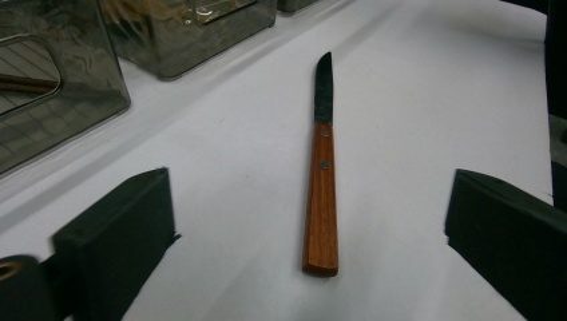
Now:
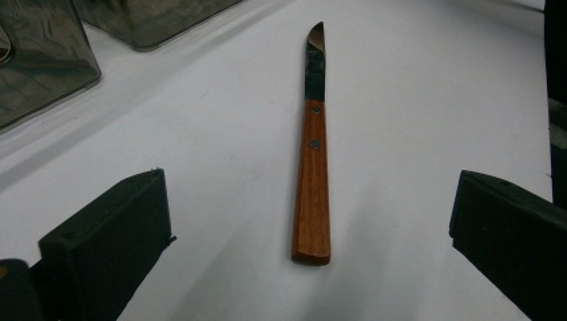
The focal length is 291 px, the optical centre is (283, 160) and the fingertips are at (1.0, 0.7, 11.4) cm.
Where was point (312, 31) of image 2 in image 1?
[320, 60]
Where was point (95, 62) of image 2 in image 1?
[126, 91]
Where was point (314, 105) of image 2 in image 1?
[322, 129]
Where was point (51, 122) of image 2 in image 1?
[87, 145]
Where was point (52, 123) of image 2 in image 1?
[88, 146]
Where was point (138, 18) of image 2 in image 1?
[164, 51]
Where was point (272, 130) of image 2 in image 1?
[284, 152]
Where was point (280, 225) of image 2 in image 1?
[291, 239]
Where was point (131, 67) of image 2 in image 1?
[157, 95]
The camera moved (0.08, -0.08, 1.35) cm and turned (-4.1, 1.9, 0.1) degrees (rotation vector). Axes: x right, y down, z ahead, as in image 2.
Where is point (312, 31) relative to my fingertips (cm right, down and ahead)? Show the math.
Match in image 1: (320, 60)
Lens distortion: small
Without the rotation = (320, 60) rotated by (4.1, -1.9, -0.1) degrees = (311, 36)
Parallax in y = 36 − 31 = 5 px, too small to triangulate
Depth ≈ 23.4 cm
Right of the camera = (x − centre x) × depth / focal length = (312 − 283) × 23.4 / 291 = 2.3 cm
Down from the camera = (y − centre y) × depth / focal length = (31 − 160) × 23.4 / 291 = -10.4 cm
Offset = (right, down, depth) − fingertips = (2.3, -10.4, 23.4) − (1.0, 0.7, 11.4) = (1.3, -11.1, 12.0) cm
Between the fingers? no
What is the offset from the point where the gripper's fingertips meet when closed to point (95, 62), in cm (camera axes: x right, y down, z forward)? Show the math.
Match in image 1: (126, 91)
Lens distortion: small
Without the rotation = (126, 91) rotated by (4.1, -1.9, -0.1) degrees = (110, 67)
Parallax in x = 110 − 95 = 15 px
Pixels from centre = 110 − 283 = -173 px
Depth = (focal length × move right − pixels from centre × move ahead) / parallax = (291 × 0.08 − (-173) × 1.35) / 15 = (23.28 − (-233.55)) / 15 = 256.83 / 15 = 17.1 cm
Right of the camera ≈ -11.2 cm
Down from the camera ≈ -5.8 cm
Offset = (right, down, depth) − fingertips = (-11.2, -5.8, 17.1) − (1.0, 0.7, 11.4) = (-12.2, -6.5, 5.7) cm
Between the fingers? no
